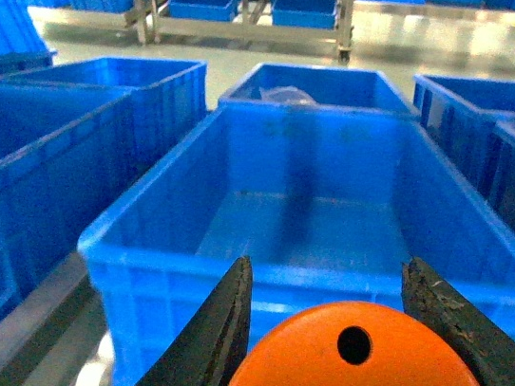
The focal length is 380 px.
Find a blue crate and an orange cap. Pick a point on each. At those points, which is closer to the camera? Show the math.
Blue crate: at (311, 215), depth ≈ 64.4 cm
Orange cap: at (352, 349), depth ≈ 6.4 cm
Comparison: 6.4 < 64.4
Answer: orange cap
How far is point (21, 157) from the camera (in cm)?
40.1
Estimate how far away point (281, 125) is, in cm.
64.1
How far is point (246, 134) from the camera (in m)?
0.648
